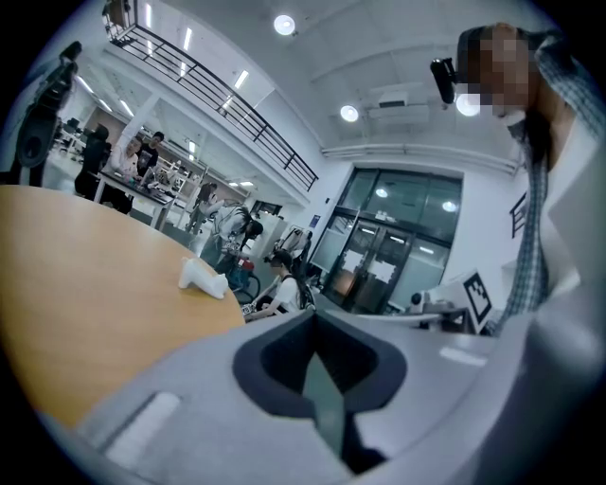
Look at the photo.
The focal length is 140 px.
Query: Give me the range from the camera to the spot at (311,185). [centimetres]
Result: 529.6 centimetres.
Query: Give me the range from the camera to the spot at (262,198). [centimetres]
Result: 562.7 centimetres.
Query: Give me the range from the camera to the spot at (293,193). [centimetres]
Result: 456.6 centimetres.
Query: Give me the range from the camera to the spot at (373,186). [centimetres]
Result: 407.7 centimetres.
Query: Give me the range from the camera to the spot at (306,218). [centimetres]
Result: 498.3 centimetres.
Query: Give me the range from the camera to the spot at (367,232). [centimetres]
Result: 383.2 centimetres.
